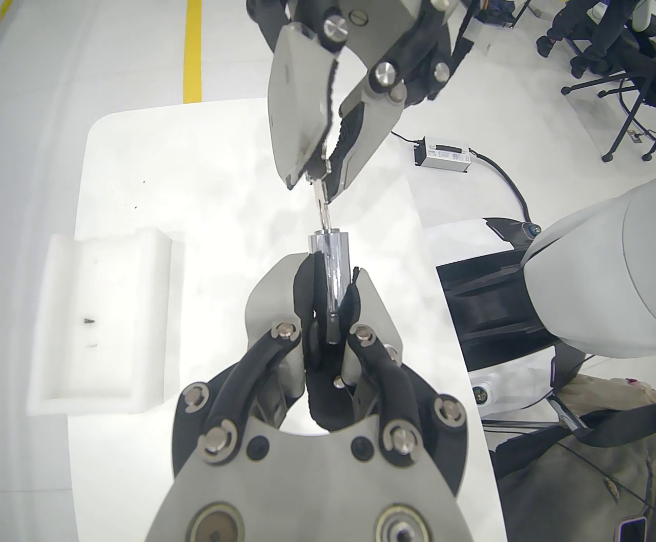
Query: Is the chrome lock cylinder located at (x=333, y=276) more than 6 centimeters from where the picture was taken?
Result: yes
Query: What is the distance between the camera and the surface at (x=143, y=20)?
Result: 147.9 centimeters
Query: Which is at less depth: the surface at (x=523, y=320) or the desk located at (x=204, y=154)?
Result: the desk located at (x=204, y=154)
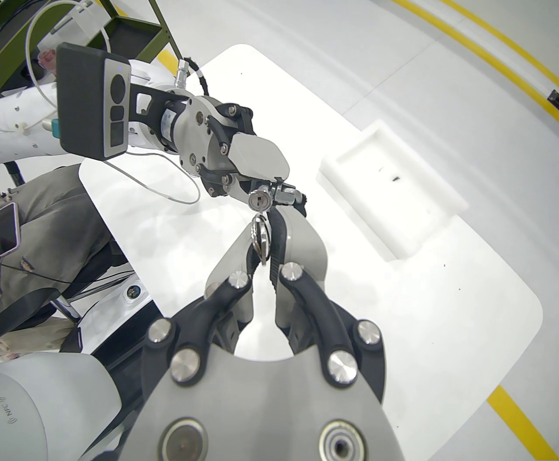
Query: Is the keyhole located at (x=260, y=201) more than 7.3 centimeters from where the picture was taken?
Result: yes
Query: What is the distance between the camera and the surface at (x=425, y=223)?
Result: 41.2 centimeters
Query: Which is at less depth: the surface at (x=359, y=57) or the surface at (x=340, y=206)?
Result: the surface at (x=340, y=206)
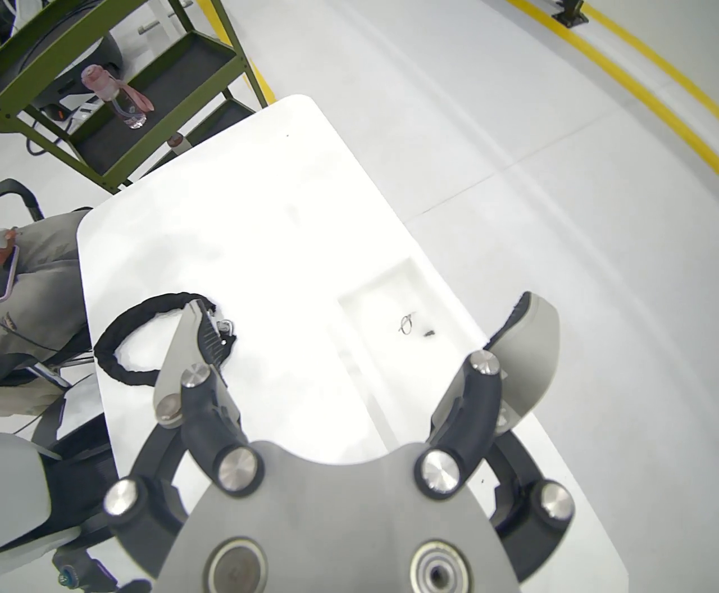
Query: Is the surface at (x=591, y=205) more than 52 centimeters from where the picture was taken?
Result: yes
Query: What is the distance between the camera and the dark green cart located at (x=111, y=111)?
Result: 94.7 centimeters
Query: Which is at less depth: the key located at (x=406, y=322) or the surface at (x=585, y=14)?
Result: the key located at (x=406, y=322)
